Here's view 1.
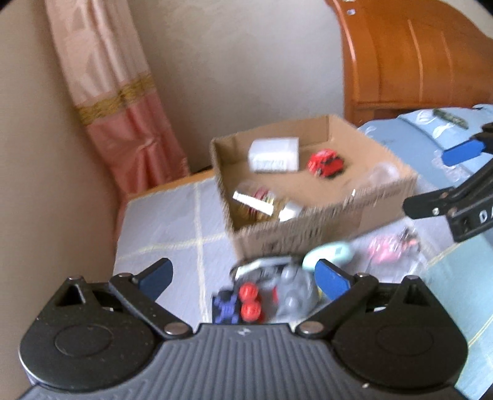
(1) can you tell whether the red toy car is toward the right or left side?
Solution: Right
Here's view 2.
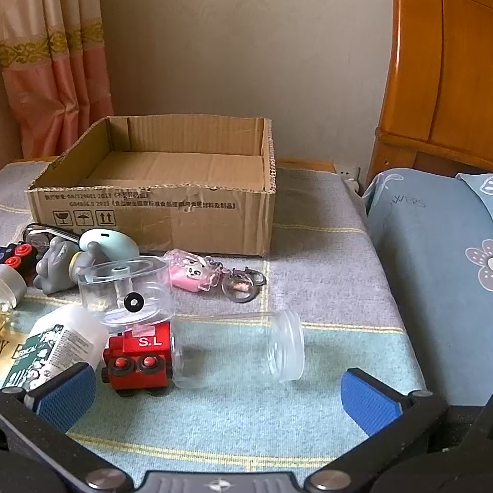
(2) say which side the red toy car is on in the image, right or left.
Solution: Left
